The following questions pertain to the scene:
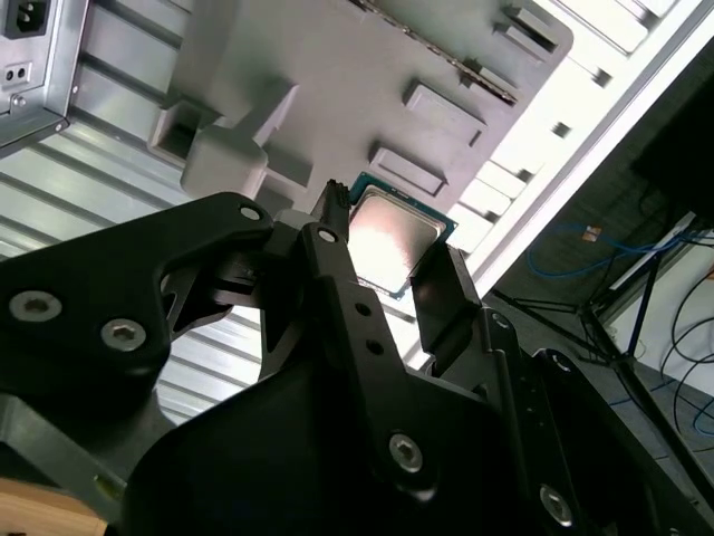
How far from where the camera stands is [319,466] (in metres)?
0.065

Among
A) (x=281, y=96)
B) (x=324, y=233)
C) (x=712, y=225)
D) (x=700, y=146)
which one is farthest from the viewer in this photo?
(x=700, y=146)

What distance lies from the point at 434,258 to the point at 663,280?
135.8 centimetres

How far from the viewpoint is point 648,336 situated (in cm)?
134.1

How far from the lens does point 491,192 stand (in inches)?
13.43

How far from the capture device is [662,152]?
1166mm

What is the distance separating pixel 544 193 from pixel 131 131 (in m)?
0.315

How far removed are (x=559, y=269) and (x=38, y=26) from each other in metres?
1.426

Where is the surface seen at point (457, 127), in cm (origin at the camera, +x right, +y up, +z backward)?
(7.0, 9.3, -30.0)

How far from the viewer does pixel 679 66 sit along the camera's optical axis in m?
0.292

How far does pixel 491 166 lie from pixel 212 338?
0.296m

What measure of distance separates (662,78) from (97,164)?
40.9 centimetres

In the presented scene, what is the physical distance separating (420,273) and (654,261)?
1.221 metres

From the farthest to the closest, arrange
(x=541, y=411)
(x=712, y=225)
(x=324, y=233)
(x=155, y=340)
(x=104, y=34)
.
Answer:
(x=712, y=225) → (x=104, y=34) → (x=324, y=233) → (x=541, y=411) → (x=155, y=340)

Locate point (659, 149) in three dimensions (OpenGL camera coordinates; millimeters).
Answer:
(813, 308, -1167)

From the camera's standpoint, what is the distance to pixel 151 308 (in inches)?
2.85

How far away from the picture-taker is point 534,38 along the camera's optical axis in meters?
0.259

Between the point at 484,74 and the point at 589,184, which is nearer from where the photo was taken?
the point at 484,74

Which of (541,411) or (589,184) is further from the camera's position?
(589,184)

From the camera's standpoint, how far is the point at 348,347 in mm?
78

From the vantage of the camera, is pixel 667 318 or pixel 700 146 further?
pixel 667 318

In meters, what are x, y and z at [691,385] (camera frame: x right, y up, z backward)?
(1.123, -0.407, -1.462)

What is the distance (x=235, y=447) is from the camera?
2.42 inches
